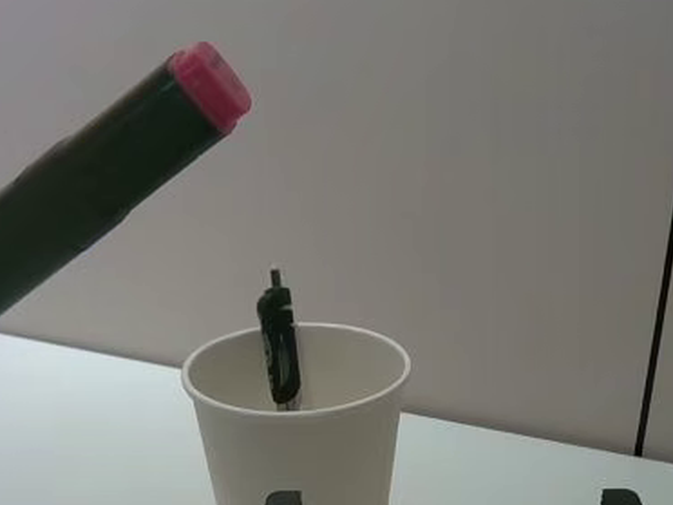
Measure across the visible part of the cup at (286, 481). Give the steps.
Actual size ≈ 7.0 cm
Edges: (216, 500), (393, 452)
Size in the image = √((393 - 216)² + (500 - 452)²) = 183 px
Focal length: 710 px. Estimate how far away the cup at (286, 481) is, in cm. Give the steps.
Depth = focal length · actual size / size in the image = 710 · 7.0 / 183 = 27.2 cm
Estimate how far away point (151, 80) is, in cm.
10.3
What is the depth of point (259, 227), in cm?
47.7
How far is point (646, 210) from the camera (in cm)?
38.7
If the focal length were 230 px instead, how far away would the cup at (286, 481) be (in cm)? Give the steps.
Depth = focal length · actual size / size in the image = 230 · 7.0 / 183 = 8.8 cm
